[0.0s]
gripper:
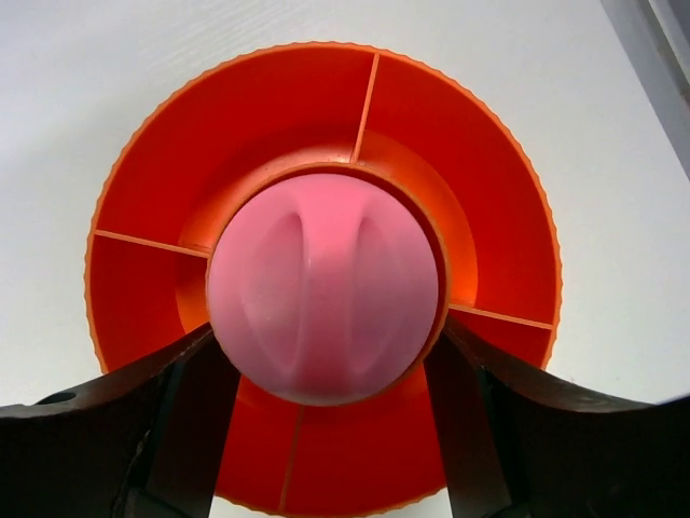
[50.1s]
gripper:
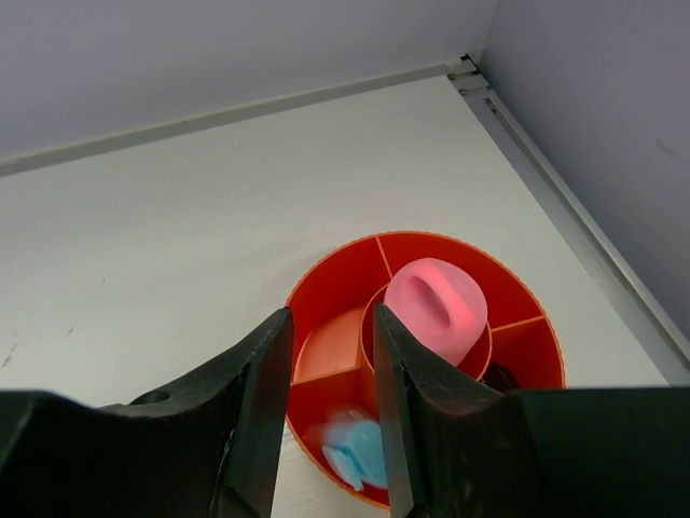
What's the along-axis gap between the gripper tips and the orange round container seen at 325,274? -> 3.1 inches.
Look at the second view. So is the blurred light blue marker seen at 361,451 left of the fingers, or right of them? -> Right.
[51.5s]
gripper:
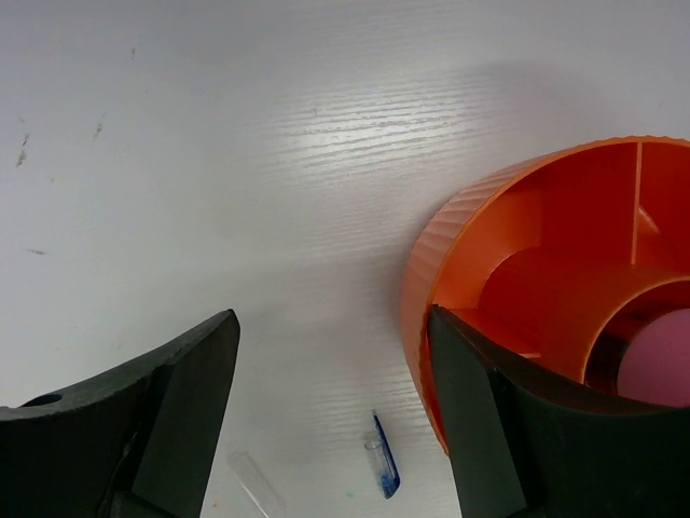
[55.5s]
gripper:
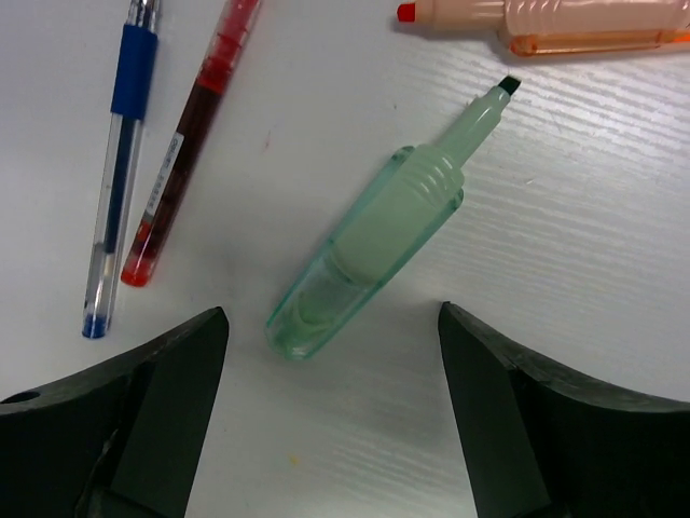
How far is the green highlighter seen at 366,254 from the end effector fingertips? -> 1.1 inches.
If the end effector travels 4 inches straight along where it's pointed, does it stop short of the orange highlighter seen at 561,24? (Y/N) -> N.
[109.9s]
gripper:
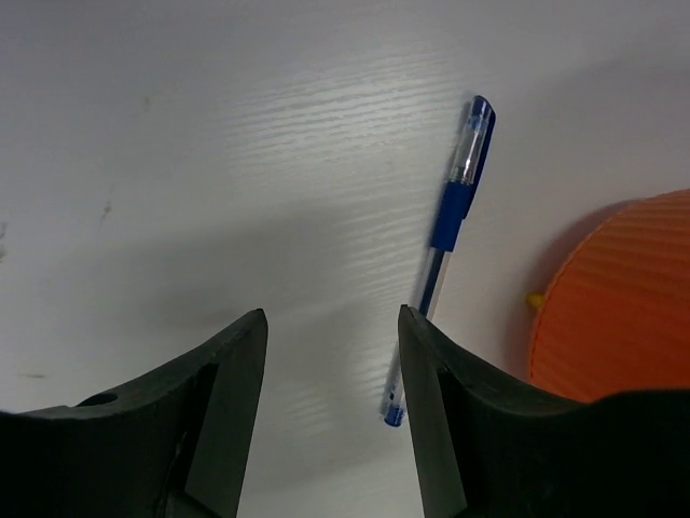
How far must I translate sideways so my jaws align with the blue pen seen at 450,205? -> Right by 2.0 inches.
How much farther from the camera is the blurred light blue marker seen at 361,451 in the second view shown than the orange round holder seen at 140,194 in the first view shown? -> 2.5 inches.
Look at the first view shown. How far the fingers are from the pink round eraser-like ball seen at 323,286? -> 2.5 inches.
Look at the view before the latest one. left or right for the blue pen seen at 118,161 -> Left.
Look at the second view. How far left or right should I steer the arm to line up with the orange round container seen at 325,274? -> Left by 0.3 inches.
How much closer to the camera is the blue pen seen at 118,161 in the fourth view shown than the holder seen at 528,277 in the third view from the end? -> 1.3 inches.
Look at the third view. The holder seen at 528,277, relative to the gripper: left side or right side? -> Right.
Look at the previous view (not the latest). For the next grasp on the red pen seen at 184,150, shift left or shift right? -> Left.
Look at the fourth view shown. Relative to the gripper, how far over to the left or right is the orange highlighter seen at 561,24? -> Right by 2.6 inches.
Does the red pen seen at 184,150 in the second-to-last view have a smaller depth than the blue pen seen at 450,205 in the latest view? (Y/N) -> Y.
